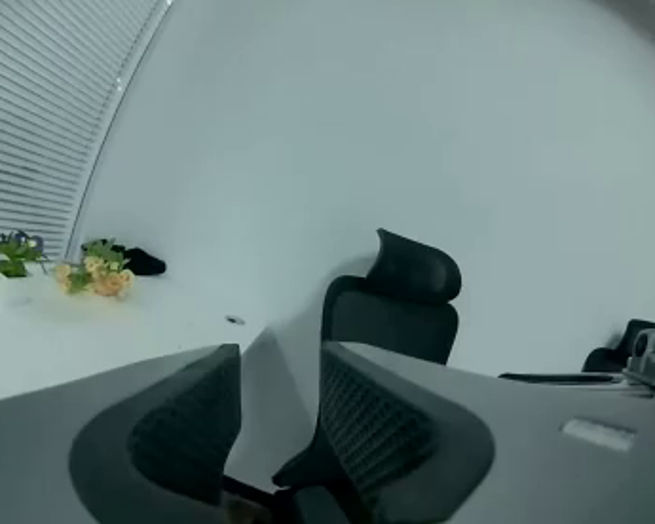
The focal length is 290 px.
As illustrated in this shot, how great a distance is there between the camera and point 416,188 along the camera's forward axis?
945 mm

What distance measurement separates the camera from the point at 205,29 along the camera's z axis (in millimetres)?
852

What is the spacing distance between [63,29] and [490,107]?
1.374m

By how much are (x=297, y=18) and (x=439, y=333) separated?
1298mm

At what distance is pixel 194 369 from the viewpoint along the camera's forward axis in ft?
0.304

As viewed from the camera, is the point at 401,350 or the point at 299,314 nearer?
the point at 401,350

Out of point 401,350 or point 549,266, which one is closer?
point 401,350

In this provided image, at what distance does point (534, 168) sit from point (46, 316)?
1.488 m

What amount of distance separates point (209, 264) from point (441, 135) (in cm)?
94.3

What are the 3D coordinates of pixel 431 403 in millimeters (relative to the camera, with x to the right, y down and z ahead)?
(24, 32, 63)

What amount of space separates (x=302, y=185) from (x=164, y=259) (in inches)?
22.99

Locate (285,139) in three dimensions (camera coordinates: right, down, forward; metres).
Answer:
(-0.142, -0.430, 0.936)

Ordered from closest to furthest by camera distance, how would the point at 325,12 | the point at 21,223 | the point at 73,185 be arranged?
the point at 21,223, the point at 73,185, the point at 325,12

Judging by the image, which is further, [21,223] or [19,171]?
[21,223]

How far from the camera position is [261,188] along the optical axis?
94.7 cm

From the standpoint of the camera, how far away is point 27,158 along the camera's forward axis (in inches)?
17.41

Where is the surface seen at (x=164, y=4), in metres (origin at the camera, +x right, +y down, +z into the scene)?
(-0.518, -0.827, 0.600)

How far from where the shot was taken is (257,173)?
3.096 feet

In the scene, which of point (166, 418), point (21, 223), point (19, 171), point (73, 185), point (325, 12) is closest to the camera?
point (166, 418)

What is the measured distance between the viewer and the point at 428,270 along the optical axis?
0.839 metres

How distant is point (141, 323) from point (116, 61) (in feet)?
2.500

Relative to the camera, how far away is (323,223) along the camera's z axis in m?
0.953

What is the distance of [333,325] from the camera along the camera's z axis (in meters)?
0.682
